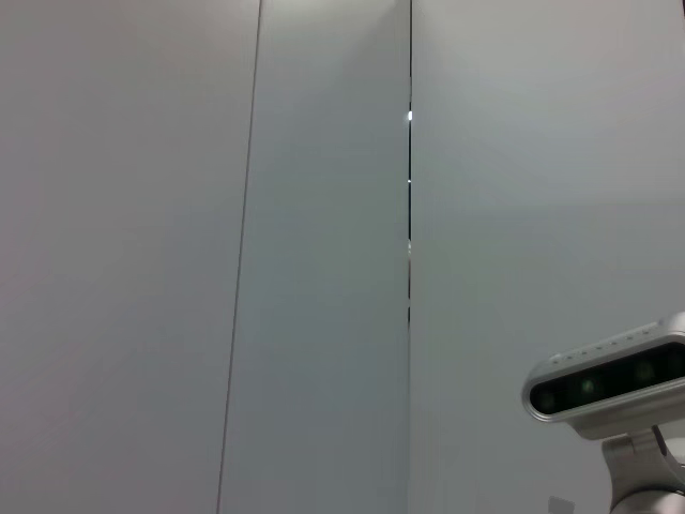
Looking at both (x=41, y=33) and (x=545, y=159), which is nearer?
(x=41, y=33)

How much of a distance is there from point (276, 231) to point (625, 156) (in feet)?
1.43

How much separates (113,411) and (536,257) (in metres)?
0.56

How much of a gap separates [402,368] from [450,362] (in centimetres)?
6.5

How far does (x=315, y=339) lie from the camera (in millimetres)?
717

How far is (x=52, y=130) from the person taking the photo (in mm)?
476

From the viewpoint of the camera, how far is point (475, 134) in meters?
0.92

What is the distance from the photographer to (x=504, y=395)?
847 mm

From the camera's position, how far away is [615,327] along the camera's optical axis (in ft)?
2.55

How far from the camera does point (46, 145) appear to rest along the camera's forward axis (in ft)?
1.54

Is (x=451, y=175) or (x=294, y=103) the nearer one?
(x=294, y=103)

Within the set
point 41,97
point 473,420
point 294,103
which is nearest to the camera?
point 41,97

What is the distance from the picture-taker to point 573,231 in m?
0.81

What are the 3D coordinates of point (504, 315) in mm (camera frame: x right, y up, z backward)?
(221, -73, -855)

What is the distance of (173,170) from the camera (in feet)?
1.87

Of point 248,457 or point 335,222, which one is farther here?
point 335,222

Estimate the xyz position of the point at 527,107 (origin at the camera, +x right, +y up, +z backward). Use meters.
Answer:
(0.256, 0.203, -0.876)

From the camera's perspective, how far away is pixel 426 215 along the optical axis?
95.0 centimetres

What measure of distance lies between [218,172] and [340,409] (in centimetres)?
30.9

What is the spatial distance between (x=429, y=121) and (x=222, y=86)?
41.8 cm

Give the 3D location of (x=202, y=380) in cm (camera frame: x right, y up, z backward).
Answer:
(-11.3, -10.4, -55.9)

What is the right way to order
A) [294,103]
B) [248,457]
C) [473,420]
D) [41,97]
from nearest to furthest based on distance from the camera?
1. [41,97]
2. [248,457]
3. [294,103]
4. [473,420]

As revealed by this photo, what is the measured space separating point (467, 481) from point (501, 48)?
1.937ft
